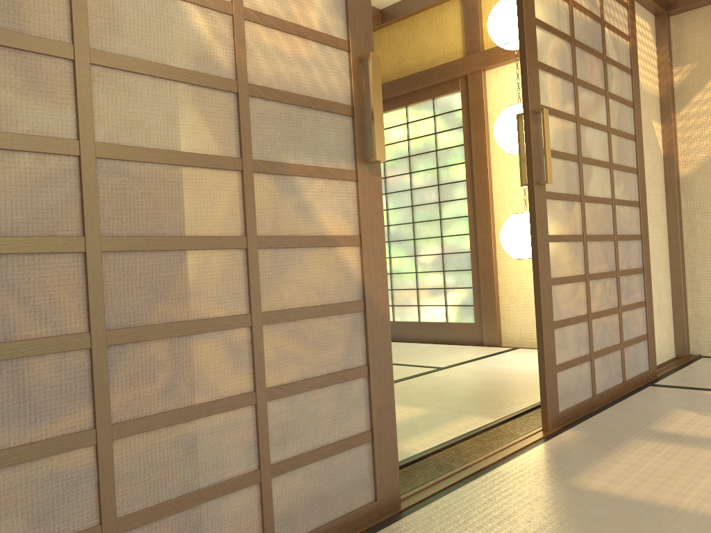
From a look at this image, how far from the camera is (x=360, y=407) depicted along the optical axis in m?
1.68

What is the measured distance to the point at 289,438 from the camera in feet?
4.91

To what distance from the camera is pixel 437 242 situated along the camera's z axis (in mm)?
5387

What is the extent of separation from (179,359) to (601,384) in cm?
223

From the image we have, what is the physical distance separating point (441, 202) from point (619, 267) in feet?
7.76

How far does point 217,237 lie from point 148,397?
0.37 m

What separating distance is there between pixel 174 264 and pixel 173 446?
0.38 metres

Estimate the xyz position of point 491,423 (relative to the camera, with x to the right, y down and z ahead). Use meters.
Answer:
(0.57, 0.67, 2.61)

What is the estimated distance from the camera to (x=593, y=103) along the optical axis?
2.96 m

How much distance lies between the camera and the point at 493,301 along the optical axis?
4.94 m

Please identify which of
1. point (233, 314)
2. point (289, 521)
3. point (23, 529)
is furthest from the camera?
point (289, 521)

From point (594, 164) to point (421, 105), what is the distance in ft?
9.02

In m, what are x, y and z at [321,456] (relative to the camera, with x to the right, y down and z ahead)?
(-0.09, 0.48, 1.56)

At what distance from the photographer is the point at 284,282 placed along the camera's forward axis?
1508 mm

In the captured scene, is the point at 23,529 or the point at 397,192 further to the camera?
the point at 397,192

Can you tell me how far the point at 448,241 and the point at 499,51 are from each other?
1582mm

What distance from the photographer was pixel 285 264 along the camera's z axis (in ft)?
4.96

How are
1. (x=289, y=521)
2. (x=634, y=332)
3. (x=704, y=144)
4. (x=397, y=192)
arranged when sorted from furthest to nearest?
(x=397, y=192) > (x=704, y=144) > (x=634, y=332) > (x=289, y=521)

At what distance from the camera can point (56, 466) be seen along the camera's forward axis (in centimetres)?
110

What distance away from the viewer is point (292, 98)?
1.55 meters

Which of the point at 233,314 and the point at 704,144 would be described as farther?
the point at 704,144

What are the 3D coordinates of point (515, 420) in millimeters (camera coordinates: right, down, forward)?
(696, 669, 2679)

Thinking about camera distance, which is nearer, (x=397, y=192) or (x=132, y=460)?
(x=132, y=460)
